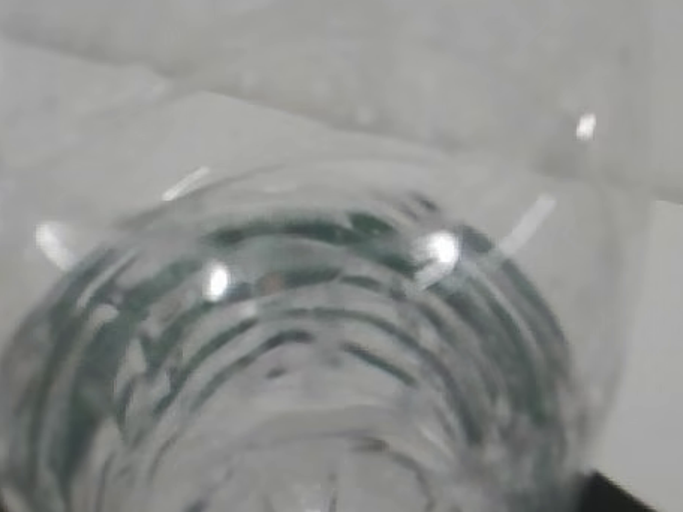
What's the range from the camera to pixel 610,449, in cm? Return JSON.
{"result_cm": 31}
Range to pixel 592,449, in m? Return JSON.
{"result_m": 0.31}
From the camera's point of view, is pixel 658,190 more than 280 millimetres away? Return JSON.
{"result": true}
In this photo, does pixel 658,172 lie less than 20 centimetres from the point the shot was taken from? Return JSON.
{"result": false}
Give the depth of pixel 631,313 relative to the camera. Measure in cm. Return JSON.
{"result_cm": 39}
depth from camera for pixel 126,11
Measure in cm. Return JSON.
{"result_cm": 47}
